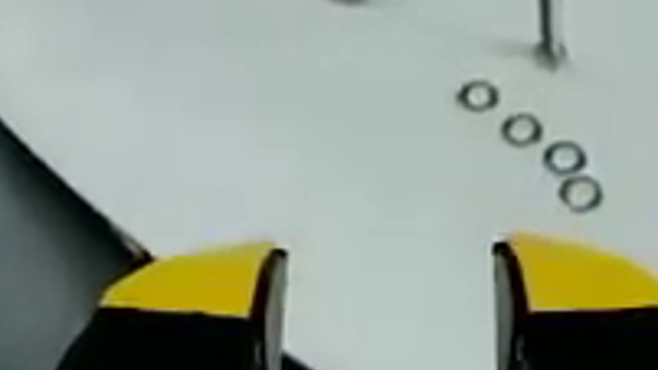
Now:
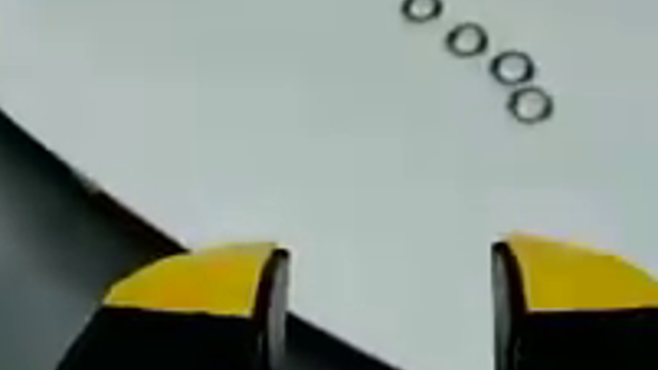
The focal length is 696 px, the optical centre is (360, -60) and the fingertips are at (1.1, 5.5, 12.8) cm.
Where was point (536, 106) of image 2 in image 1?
[587, 194]
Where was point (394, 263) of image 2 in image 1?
[439, 349]
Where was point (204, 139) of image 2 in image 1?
[258, 215]
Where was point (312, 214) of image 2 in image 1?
[361, 293]
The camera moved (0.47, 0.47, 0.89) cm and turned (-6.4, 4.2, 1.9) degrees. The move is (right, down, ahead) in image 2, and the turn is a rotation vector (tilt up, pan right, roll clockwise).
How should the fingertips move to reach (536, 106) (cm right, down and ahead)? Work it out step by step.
Same point in image 1: (587, 194)
Lens distortion: too large to triangulate
Depth ≈ 27.2 cm
Right of the camera ≈ 7.2 cm
Down from the camera ≈ 6.8 cm
Offset = (right, down, depth) - fingertips = (7.2, 6.8, 27.2) - (1.1, 5.5, 12.8) = (6.1, 1.3, 14.4) cm
Between the fingers? no
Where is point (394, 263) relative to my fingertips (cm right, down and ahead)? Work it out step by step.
Same point in image 1: (439, 349)
Lens distortion: too large to triangulate
Depth ≈ 23.8 cm
Right of the camera ≈ 1.3 cm
Down from the camera ≈ 12.0 cm
Offset = (right, down, depth) - fingertips = (1.3, 12.0, 23.8) - (1.1, 5.5, 12.8) = (0.2, 6.5, 11.0) cm
Between the fingers? no
